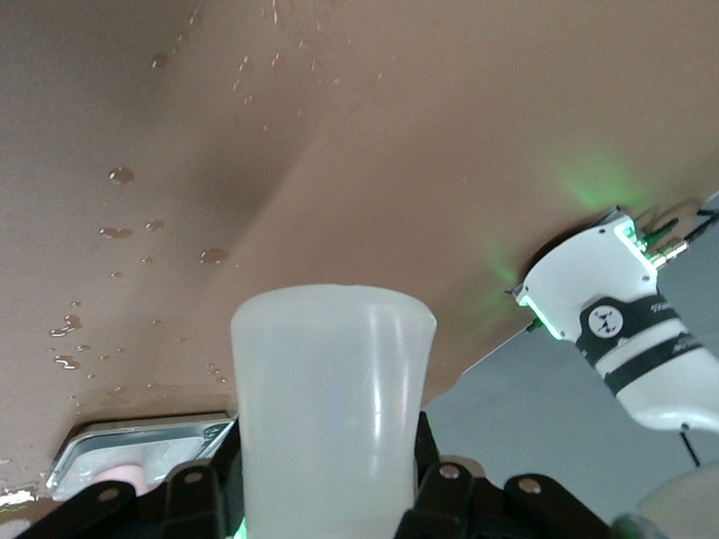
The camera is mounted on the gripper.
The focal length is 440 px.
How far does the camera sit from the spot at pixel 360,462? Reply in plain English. The distance between the lens and the spot at pixel 360,462 is 12.5cm.
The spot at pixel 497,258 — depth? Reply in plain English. From the lens, the spot at pixel 497,258 is about 55.3cm away.
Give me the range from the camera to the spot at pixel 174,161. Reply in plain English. The spot at pixel 174,161 sits 28.0cm from the camera.
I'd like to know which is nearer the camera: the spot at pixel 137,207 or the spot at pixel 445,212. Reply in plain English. Between the spot at pixel 137,207 and the spot at pixel 445,212, the one more in the foreground is the spot at pixel 137,207.
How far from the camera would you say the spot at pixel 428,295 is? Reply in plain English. Measured from the camera, the spot at pixel 428,295 is 56.1cm away.
